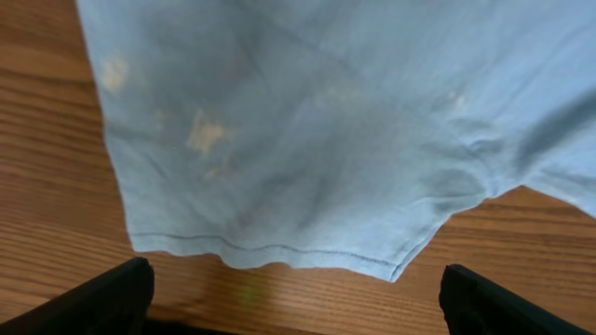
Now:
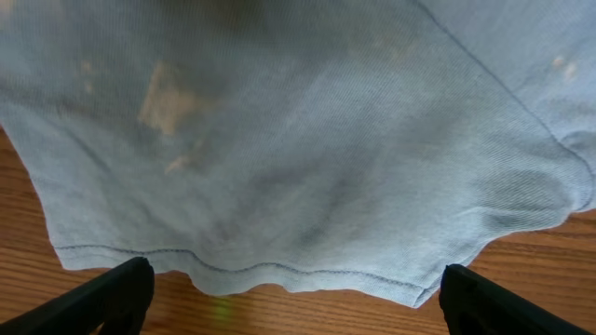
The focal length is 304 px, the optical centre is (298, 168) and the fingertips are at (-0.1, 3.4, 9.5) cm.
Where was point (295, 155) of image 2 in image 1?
[288, 164]
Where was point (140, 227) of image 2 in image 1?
[186, 219]
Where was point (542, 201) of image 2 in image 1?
[463, 190]
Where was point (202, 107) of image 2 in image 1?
[227, 135]
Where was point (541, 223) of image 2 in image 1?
[466, 207]
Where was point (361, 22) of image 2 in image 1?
[320, 80]
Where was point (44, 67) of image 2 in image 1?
[134, 115]
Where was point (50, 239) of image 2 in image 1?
[127, 229]
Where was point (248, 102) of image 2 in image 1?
[255, 131]
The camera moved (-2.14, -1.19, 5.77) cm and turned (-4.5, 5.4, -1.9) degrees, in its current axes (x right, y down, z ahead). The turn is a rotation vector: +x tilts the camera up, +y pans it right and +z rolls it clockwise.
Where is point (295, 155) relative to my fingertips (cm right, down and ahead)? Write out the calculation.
Match in image 1: (288, 164)
Lens distortion: small
Without the rotation = (288, 164) rotated by (4.5, -5.4, 1.9) degrees = (260, 139)
Shift in x = 260 - 295 = -35 px
Pixels from centre = 260 - 298 = -38 px
Depth = (focal length × move right - pixels from centre × move ahead) / shift = (304 × (-2.14) - (-38) × 5.77) / (-35) = (-650.56 - (-219.26)) / (-35) = -431.3 / (-35) = 12.3 cm
Right of the camera = (x - centre x) × depth / focal length = (295 - 298) × 12.3 / 304 = -0.1 cm
Down from the camera = (y - centre y) × depth / focal length = (155 - 168) × 12.3 / 304 = -0.5 cm
Offset = (right, down, depth) - fingertips = (-0.1, -0.5, 12.3) - (-0.1, 3.4, 9.5) = (0.0, -3.9, 2.8) cm
Between the fingers? no
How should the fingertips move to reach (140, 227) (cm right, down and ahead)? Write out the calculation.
Match in image 1: (186, 219)
Lens distortion: small
Without the rotation = (186, 219) rotated by (4.5, -5.4, 1.9) degrees = (152, 192)
Shift in y = 192 - 227 = -35 px
Pixels from centre = 192 - 168 = 24 px
Depth = (focal length × move down - pixels from centre × move ahead) / shift = (304 × (-1.19) - 24 × 5.77) / (-35) = (-361.76 - 138.48) / (-35) = -500.24 / (-35) = 14.3 cm
Right of the camera = (x - centre x) × depth / focal length = (140 - 298) × 14.3 / 304 = -7.4 cm
Down from the camera = (y - centre y) × depth / focal length = (227 - 168) × 14.3 / 304 = 2.8 cm
Offset = (right, down, depth) - fingertips = (-7.4, 2.8, 14.3) - (-0.1, 3.4, 9.5) = (-7.3, -0.6, 4.8) cm
Between the fingers? no
